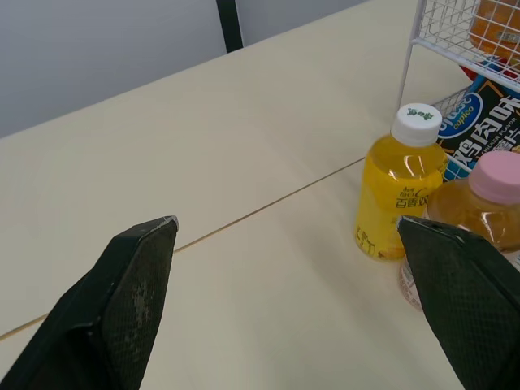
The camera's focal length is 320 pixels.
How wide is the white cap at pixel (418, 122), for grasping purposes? 2.8cm
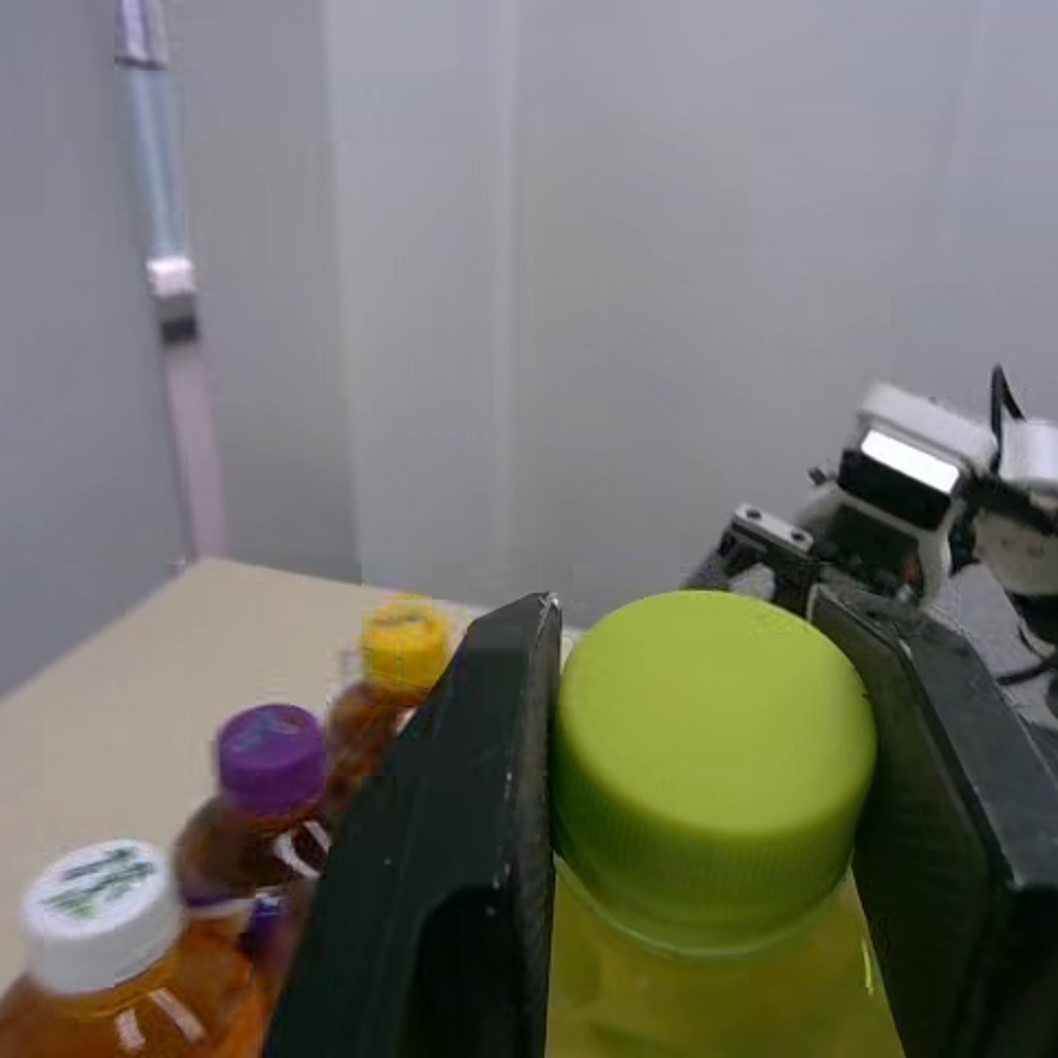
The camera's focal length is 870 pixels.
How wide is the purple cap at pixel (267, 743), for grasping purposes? 2.8cm
